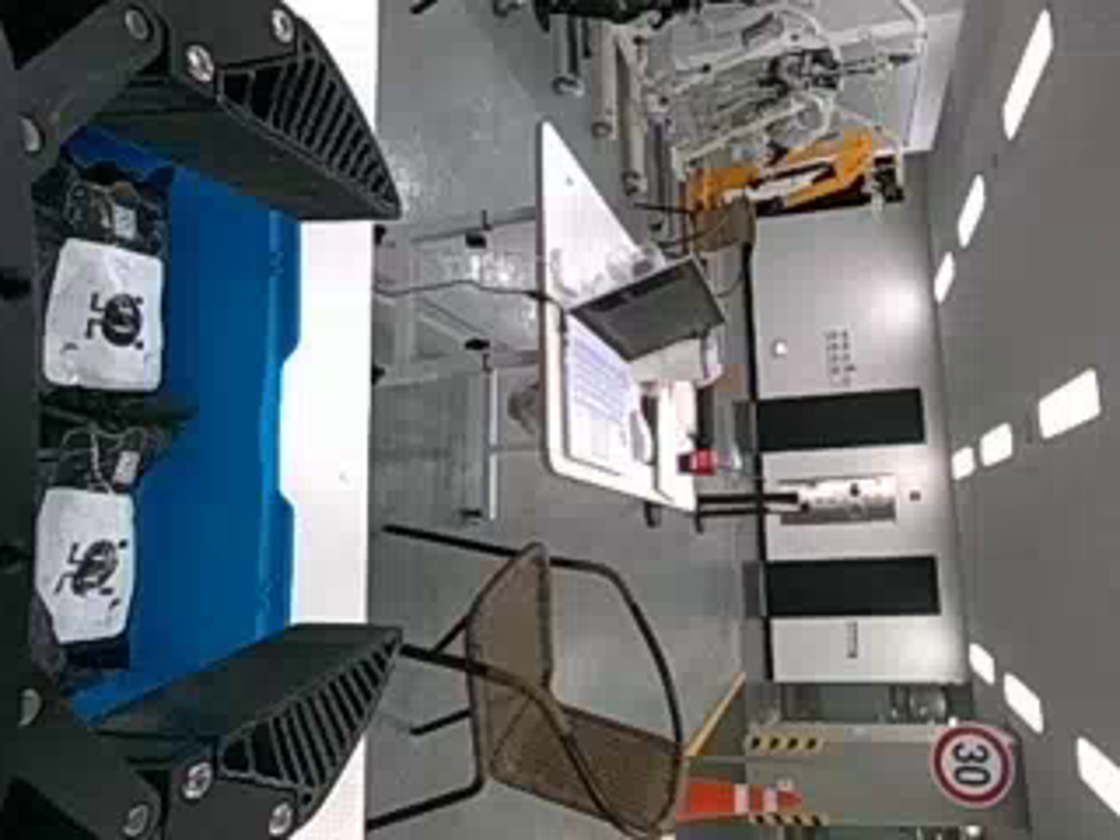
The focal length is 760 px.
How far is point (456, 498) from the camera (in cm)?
232.5
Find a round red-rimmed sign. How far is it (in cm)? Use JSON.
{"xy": [974, 768], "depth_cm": 439.2}
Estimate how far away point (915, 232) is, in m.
7.887
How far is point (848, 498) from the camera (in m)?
8.367
